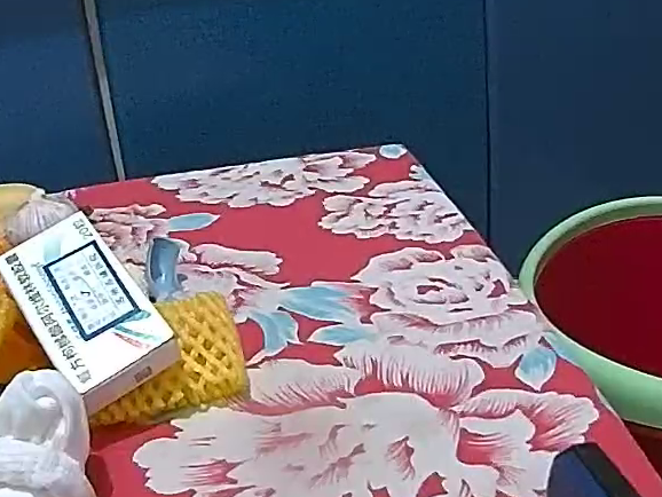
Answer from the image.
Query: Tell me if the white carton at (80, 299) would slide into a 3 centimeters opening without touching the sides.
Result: No.
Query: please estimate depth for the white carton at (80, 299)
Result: 30.2 centimeters.
